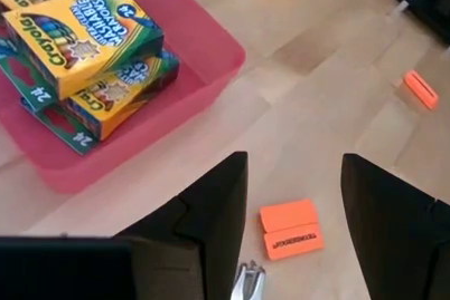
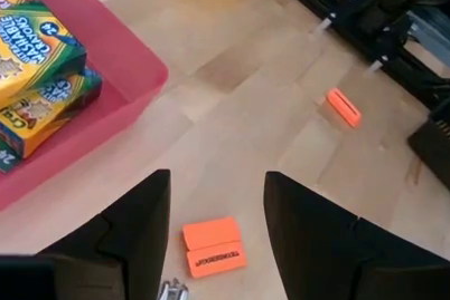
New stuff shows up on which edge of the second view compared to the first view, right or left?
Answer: right
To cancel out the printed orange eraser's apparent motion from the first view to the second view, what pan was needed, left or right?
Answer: left
